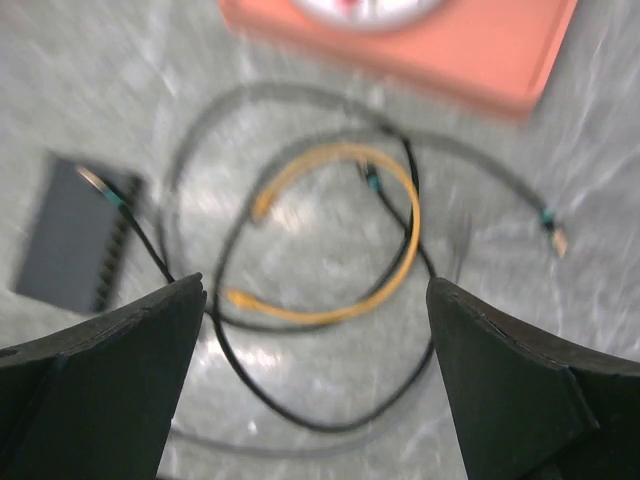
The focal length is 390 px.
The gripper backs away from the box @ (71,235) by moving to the right.
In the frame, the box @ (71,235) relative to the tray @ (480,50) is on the left.
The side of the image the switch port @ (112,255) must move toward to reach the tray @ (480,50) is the right.
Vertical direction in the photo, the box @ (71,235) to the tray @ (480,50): up.
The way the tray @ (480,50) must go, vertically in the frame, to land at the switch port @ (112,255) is down.
